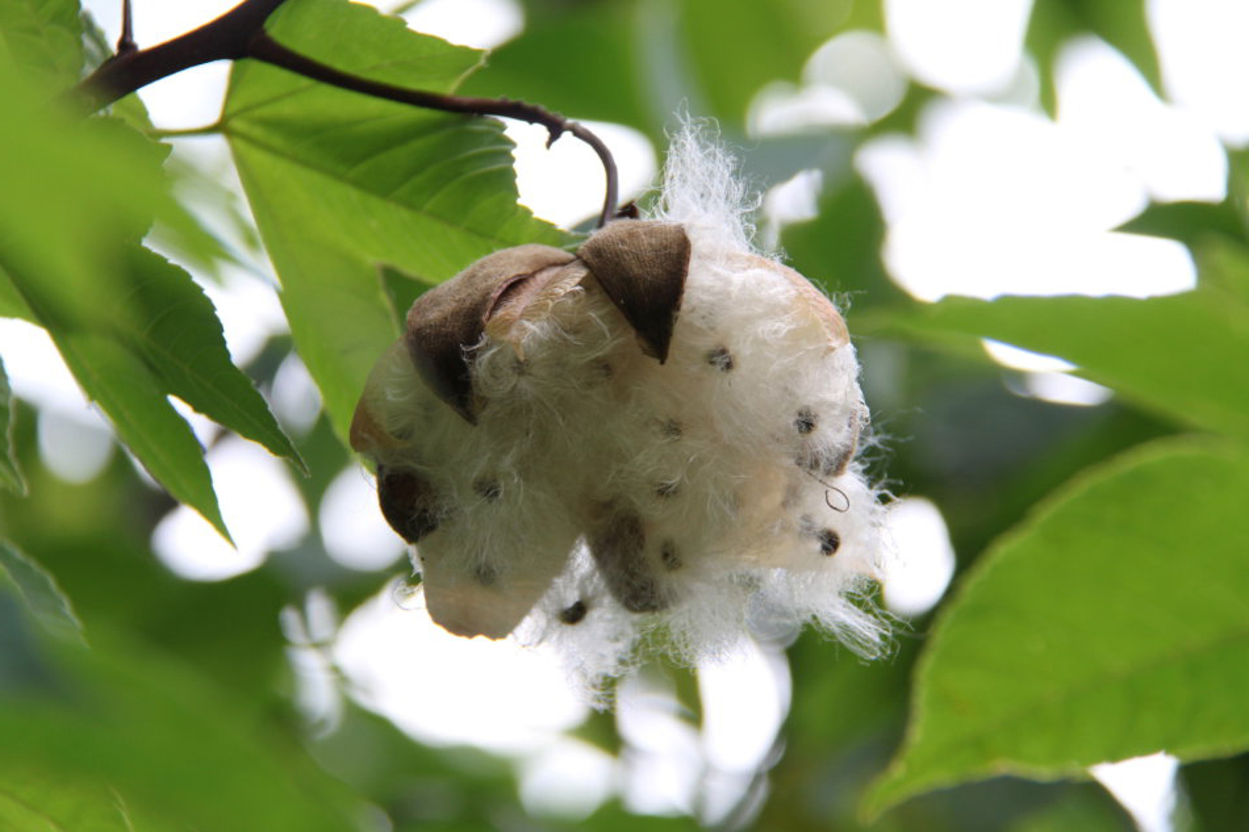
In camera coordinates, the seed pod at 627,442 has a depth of 34.0 cm.
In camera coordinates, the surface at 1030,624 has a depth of 36.6 cm.
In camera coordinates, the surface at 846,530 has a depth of 35.9 cm.
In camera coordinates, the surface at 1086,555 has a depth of 36.7 cm.
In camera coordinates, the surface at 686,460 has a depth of 34.3 cm.
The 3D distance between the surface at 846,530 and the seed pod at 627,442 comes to 4.3 cm.
